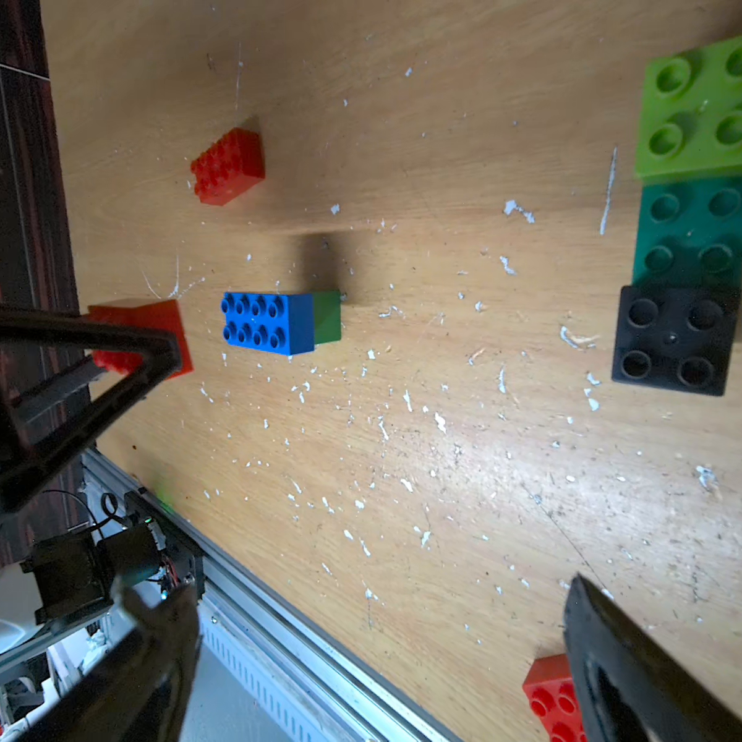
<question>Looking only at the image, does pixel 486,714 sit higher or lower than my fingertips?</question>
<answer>lower</answer>
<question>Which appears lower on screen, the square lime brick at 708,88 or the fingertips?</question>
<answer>the fingertips</answer>
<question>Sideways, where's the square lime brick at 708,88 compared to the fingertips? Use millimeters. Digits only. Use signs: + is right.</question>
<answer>95</answer>
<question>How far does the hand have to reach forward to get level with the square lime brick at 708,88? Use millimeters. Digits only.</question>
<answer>77</answer>
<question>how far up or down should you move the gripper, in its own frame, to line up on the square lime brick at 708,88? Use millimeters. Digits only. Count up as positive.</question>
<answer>102</answer>
